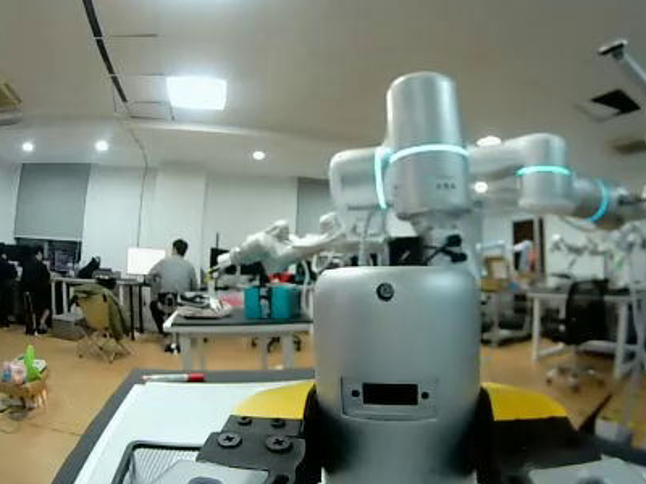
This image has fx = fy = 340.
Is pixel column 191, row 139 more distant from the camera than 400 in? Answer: No
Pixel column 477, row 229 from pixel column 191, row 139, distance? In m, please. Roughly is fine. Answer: Roughly 4.40 m in a straight line.
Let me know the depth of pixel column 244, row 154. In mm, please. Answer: I'd estimate 4583 mm.
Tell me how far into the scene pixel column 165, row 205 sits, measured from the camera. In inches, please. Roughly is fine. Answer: That's 184 in.
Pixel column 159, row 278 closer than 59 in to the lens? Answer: No
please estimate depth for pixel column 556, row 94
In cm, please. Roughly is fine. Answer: Looks like 239 cm.
